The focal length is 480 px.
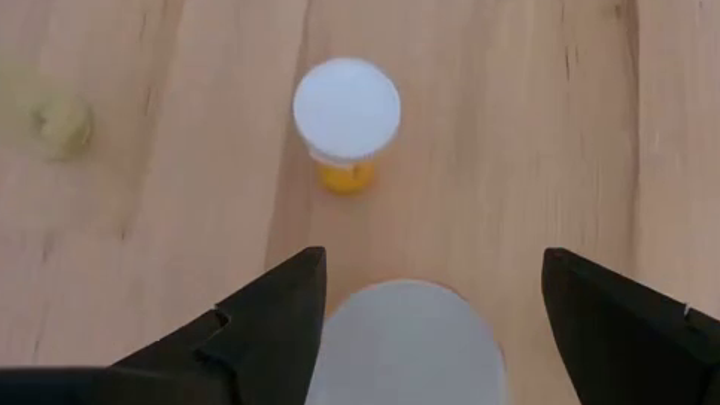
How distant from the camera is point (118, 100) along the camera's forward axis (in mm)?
182

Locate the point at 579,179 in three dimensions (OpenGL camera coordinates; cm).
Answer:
(8.6, 0.9, -18.4)

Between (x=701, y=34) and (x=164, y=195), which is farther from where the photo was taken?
(x=701, y=34)

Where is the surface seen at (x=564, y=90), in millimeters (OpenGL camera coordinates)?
(84, 46, -190)

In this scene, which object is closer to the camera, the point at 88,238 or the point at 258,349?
the point at 258,349

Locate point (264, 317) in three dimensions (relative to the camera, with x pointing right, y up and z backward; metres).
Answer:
(-0.014, -0.017, -0.072)

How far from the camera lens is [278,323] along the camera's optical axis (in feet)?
0.24

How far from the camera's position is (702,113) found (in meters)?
0.19

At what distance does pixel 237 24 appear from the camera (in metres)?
0.19

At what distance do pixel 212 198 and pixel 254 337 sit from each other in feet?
0.39

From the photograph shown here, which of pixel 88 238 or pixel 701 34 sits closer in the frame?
pixel 88 238

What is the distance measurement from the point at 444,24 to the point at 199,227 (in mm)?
124

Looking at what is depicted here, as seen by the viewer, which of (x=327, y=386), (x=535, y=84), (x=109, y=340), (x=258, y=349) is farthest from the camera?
(x=535, y=84)

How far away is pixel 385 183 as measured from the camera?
0.593ft

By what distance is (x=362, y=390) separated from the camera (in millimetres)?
102

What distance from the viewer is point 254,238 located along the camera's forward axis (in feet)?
0.57

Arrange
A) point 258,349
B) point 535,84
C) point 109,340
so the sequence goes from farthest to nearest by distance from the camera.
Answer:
1. point 535,84
2. point 109,340
3. point 258,349

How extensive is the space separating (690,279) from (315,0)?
0.18 m

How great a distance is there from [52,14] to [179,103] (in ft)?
0.20

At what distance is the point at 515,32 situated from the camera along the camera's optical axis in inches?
7.64

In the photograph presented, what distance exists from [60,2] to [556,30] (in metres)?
0.20

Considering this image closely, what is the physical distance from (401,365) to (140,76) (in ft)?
0.48

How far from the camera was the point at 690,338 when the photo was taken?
0.204 ft
